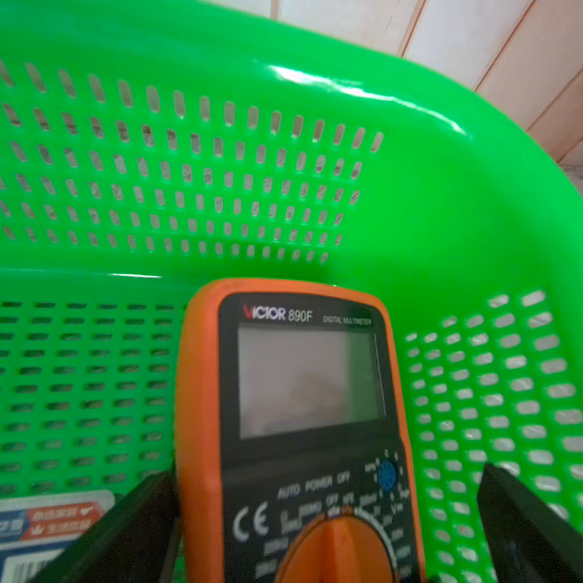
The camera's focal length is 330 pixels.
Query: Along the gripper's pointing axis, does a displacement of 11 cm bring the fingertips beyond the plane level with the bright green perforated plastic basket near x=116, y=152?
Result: yes
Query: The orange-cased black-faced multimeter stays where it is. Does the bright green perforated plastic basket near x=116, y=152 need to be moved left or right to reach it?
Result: right
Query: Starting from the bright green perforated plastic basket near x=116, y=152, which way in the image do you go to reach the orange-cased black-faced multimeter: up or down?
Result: down
